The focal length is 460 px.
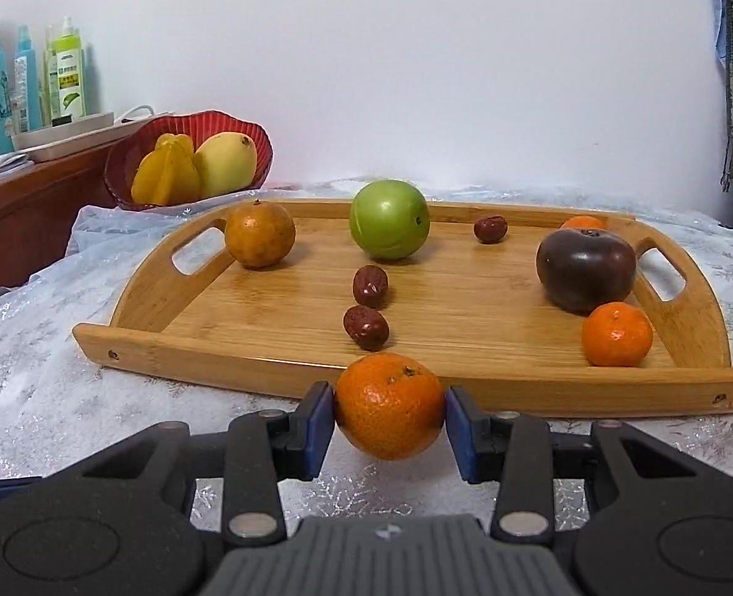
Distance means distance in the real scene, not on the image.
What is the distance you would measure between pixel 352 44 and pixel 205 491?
0.665 m

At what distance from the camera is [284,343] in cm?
25.5

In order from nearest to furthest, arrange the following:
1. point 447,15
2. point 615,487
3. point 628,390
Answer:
point 615,487 < point 628,390 < point 447,15

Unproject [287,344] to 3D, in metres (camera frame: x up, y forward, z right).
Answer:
(-0.026, 0.255, -0.044)

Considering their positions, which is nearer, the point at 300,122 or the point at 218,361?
the point at 218,361

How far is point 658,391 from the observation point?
0.588 feet

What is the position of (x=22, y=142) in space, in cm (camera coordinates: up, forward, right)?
(20.8, 48.8, -48.4)

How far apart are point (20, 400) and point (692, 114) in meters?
0.889

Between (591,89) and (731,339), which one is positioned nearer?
(731,339)

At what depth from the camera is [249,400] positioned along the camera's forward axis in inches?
8.92

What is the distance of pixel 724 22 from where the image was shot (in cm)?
45.6

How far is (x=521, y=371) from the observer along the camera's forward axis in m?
0.193

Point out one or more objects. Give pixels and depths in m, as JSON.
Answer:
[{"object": "big wooden tray", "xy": [271, 312], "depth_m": 0.286}, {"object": "mandarin", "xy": [389, 406], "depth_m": 0.132}]

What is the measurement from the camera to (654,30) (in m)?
0.525

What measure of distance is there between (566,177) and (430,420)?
0.649 meters

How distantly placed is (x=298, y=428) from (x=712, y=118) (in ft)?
2.637

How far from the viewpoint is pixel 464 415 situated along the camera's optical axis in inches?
4.42

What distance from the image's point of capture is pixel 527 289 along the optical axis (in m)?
0.298
